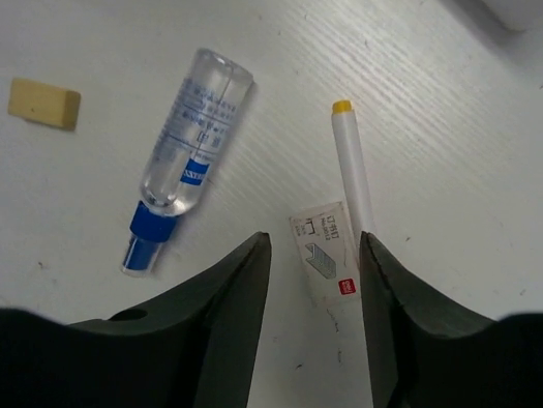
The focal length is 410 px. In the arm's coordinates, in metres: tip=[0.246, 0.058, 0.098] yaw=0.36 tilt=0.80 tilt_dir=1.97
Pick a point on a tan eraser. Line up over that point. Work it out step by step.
Tan eraser: at (44, 104)
Spot straight below the gripper: (325, 215)
Gap right in the picture ≈ -0.160 m
Gap up in the picture ≈ 0.062 m
Picture right, in the arm's axes = (cos(yaw), sin(yaw)) = (cos(0.36), sin(0.36)) = (0.936, 0.352)
Picture up, in the arm's axes = (-sin(yaw), cos(yaw)) = (-0.352, 0.936)
Move = gap right * picture right + gap up * picture up = -0.160 * (0.936, 0.352) + 0.062 * (-0.352, 0.936) = (-0.172, 0.002) m
Target = tip + move = (0.246, 0.058) + (-0.172, 0.002) = (0.074, 0.060) m
Distance to move = sqrt((-0.172)^2 + 0.002^2) = 0.172 m
Lined up before moving (within 0.02 m)? 0.172 >= 0.02, so no
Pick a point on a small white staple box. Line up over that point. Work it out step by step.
Small white staple box: at (326, 254)
Spot straight below the gripper: (325, 215)
Gap right in the picture ≈ 0.000 m
Gap up in the picture ≈ -0.022 m
Picture right, in the arm's axes = (cos(yaw), sin(yaw)) = (cos(0.36), sin(0.36)) = (0.936, 0.352)
Picture up, in the arm's axes = (-sin(yaw), cos(yaw)) = (-0.352, 0.936)
Move = gap right * picture right + gap up * picture up = 0.000 * (0.936, 0.352) + (-0.022) * (-0.352, 0.936) = (0.008, -0.021) m
Target = tip + move = (0.246, 0.058) + (0.008, -0.021) = (0.254, 0.037) m
Distance to move = sqrt(0.008^2 + (-0.021)^2) = 0.022 m
Lined up before moving (within 0.02 m)? 0.022 >= 0.02, so no
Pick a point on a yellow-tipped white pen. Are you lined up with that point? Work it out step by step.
Yellow-tipped white pen: at (354, 175)
Spot straight below the gripper: (325, 215)
Gap right in the picture ≈ 0.016 m
Gap up in the picture ≈ 0.022 m
Picture right, in the arm's axes = (cos(yaw), sin(yaw)) = (cos(0.36), sin(0.36)) = (0.936, 0.352)
Picture up, in the arm's axes = (-sin(yaw), cos(yaw)) = (-0.352, 0.936)
Move = gap right * picture right + gap up * picture up = 0.016 * (0.936, 0.352) + 0.022 * (-0.352, 0.936) = (0.007, 0.026) m
Target = tip + move = (0.246, 0.058) + (0.007, 0.026) = (0.253, 0.084) m
Distance to move = sqrt(0.007^2 + 0.026^2) = 0.027 m
Lined up (within 0.02 m)? 0.027 >= 0.02, so no
